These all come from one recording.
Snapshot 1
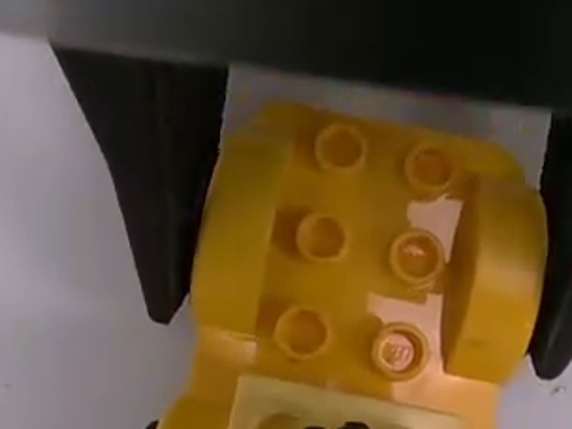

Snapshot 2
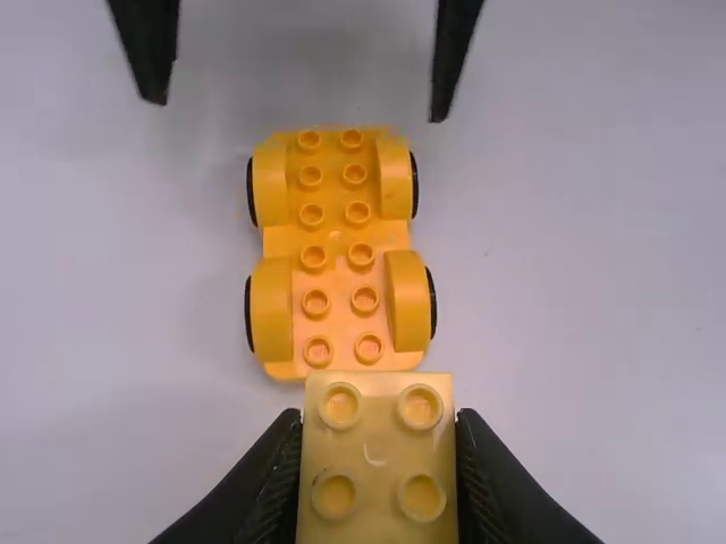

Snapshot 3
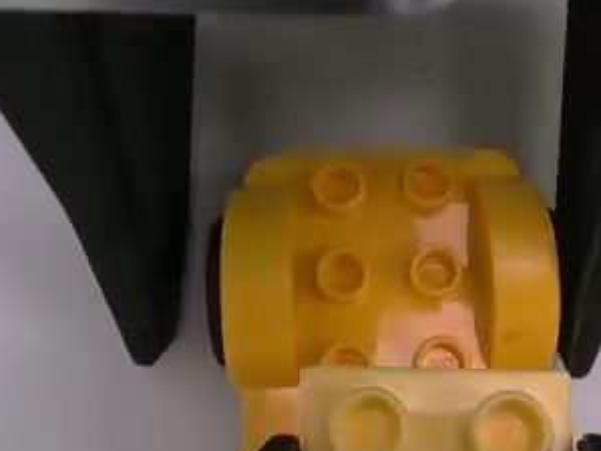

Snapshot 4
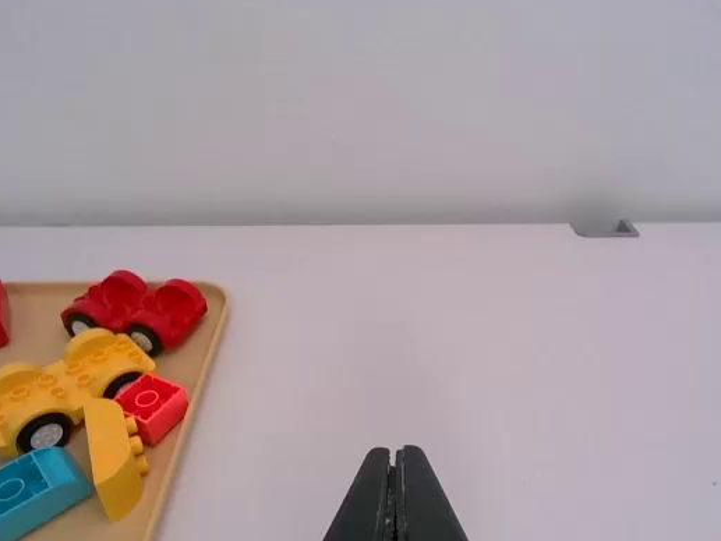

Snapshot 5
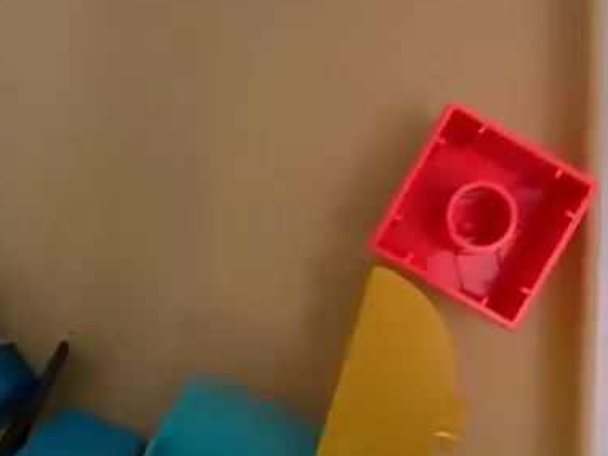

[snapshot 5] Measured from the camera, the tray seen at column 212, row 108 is 5.7 inches away.
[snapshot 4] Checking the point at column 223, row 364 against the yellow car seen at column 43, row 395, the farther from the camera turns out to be the point at column 223, row 364.
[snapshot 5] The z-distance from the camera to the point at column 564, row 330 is 5.2 inches.
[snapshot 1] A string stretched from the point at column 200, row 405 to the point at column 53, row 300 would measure 1.6 inches.
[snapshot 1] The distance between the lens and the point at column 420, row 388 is 4.6 inches.
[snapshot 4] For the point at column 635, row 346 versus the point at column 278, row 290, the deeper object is the point at column 278, row 290.
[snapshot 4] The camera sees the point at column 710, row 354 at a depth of 15.4 inches.
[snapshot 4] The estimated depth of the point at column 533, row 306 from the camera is 17.6 inches.
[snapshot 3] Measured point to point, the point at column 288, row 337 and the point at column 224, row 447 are 1.3 inches apart.
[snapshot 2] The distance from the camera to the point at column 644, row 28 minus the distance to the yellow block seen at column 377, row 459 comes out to 5.8 inches.
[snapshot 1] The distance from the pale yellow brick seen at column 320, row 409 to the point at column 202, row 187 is 1.6 inches.
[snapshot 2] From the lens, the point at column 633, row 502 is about 5.9 inches away.
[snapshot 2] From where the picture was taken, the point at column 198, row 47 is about 8.3 inches away.
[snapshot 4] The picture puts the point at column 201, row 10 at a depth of 19.3 inches.
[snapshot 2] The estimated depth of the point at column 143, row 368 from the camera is 6.1 inches.
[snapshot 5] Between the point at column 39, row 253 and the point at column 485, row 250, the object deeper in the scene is the point at column 39, row 253.
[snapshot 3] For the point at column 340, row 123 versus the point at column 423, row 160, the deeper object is the point at column 340, row 123.
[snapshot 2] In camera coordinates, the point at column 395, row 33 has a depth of 8.7 inches.
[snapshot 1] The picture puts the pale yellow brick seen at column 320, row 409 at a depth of 4.4 inches.
